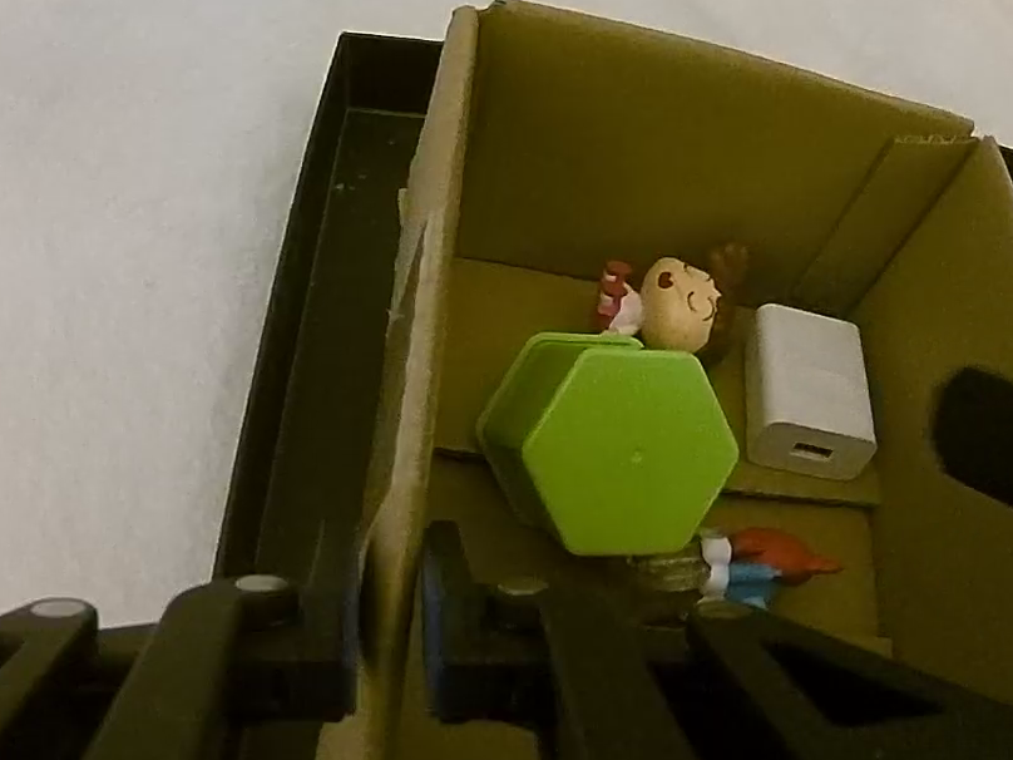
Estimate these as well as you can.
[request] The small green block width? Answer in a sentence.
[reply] Edge to edge, the small green block spans 2.1 inches.
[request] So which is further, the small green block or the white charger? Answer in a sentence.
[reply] Of the small green block and the white charger, the one sitting further away is the white charger.
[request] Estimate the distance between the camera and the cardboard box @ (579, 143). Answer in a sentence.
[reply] The estimated depth of the cardboard box @ (579, 143) from the camera is 9.0 inches.
